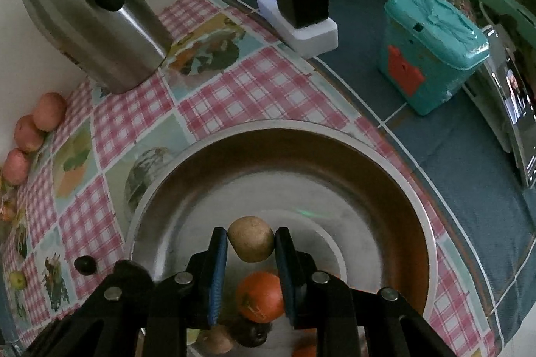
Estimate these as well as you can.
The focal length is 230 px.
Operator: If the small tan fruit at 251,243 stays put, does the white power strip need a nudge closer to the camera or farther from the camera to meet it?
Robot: Closer.
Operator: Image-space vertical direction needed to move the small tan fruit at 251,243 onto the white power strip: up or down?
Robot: Up.
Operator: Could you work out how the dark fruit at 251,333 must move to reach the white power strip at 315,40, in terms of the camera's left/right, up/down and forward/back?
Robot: Right by 2.4 inches, up by 9.4 inches, forward by 2.2 inches.
